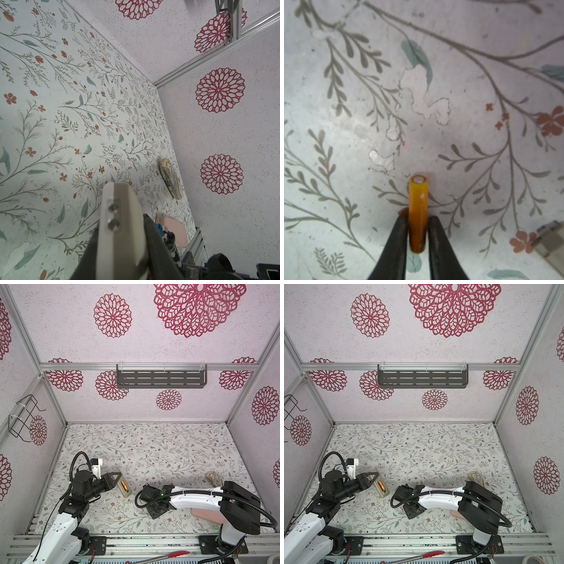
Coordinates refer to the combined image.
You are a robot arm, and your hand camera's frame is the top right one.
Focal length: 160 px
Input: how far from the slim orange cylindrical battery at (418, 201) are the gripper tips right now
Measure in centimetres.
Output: About 2.2 centimetres.
